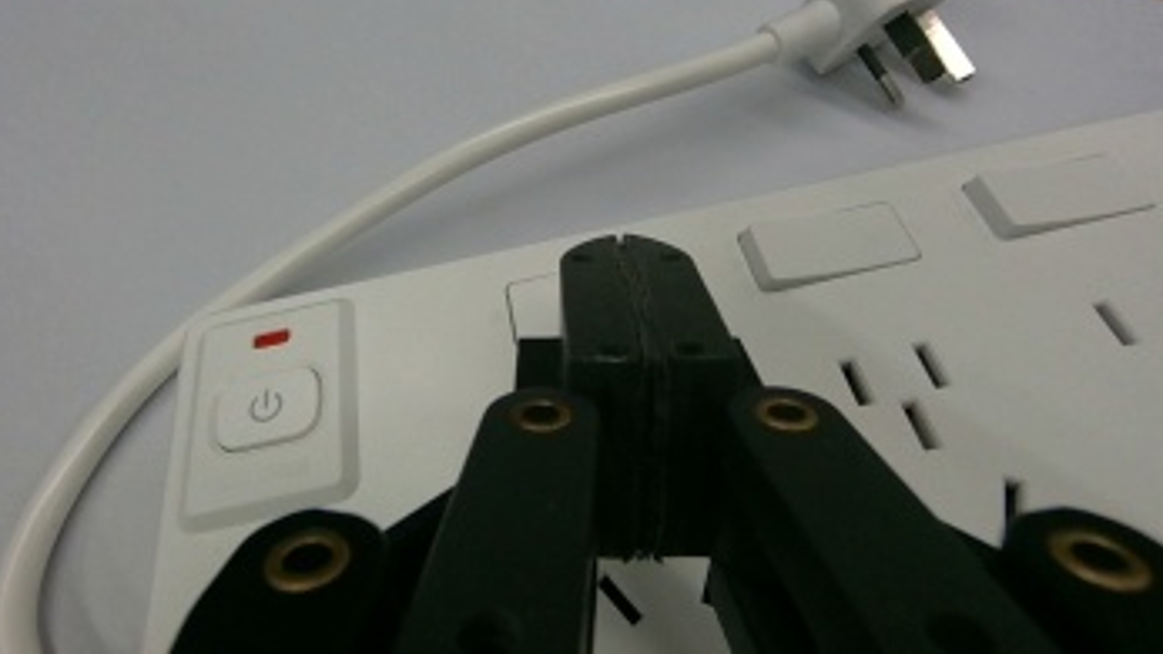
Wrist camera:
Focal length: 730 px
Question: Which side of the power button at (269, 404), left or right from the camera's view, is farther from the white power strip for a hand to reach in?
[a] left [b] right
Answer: [a] left

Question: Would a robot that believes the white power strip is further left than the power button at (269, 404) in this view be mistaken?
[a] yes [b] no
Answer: [a] yes

